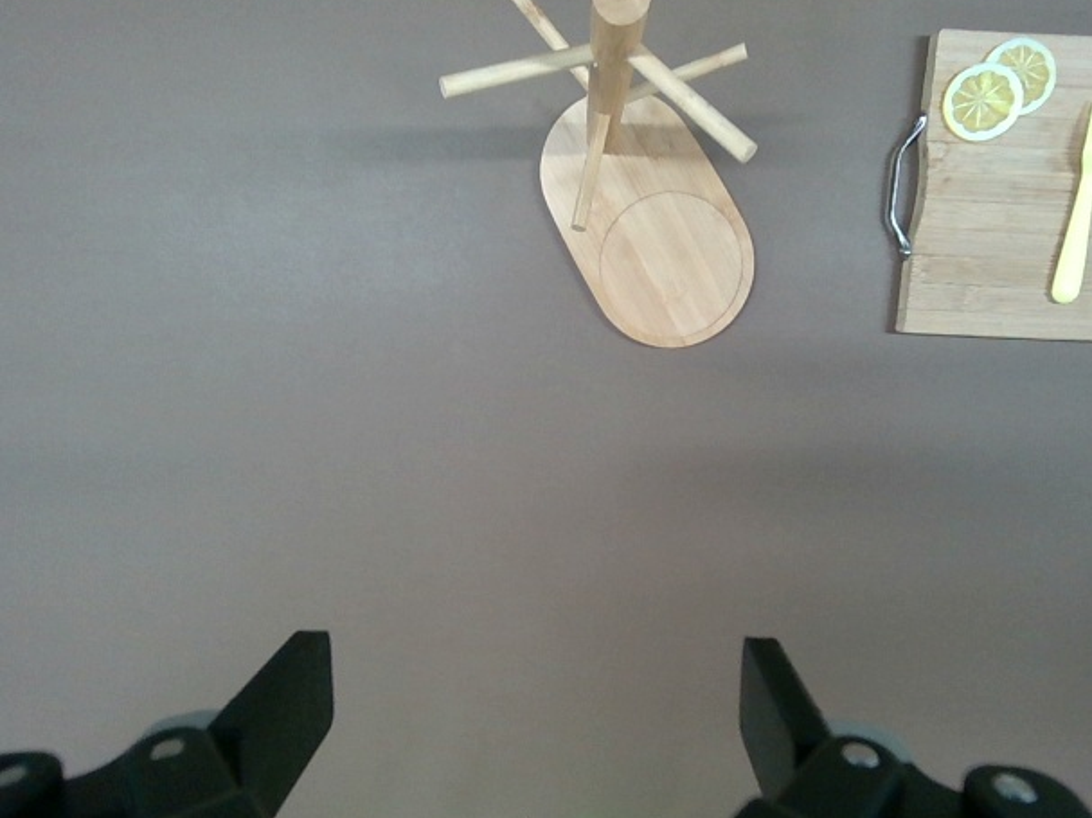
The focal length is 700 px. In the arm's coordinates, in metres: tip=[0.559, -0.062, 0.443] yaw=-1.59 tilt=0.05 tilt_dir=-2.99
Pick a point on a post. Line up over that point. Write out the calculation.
Post: at (608, 4)
Going straight down, the gripper lands at: (566, 413)
Error right in the picture ≈ 0.026 m
Error up in the picture ≈ 0.212 m
Picture right, in the arm's axes = (cos(yaw), sin(yaw)) = (cos(-1.59), sin(-1.59)) = (-0.019, -1.000)
Picture up, in the arm's axes = (-sin(yaw), cos(yaw)) = (1.000, -0.019)
Move = error right · picture right + error up · picture up = 0.026 · (-0.019, -1.000) + 0.212 · (1.000, -0.019) = (0.212, -0.030) m
Target = tip + move = (0.559, -0.062) + (0.212, -0.030) = (0.771, -0.092) m
Length of the move = √(0.212² + (-0.030)²) = 0.214 m
Already lined up (within 0.02 m)? 0.214 ≥ 0.02, so no
